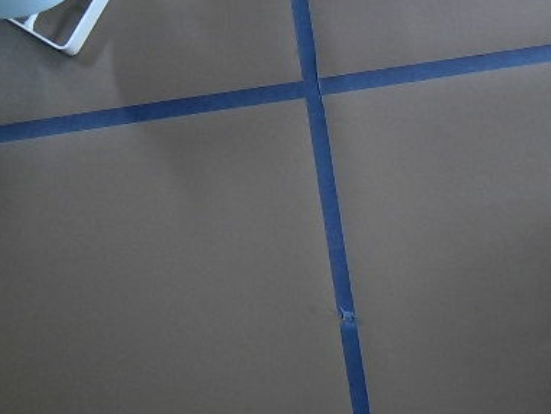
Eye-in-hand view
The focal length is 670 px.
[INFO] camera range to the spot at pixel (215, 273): 386 mm.
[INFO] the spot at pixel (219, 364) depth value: 383 mm.
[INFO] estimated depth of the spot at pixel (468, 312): 373 mm.
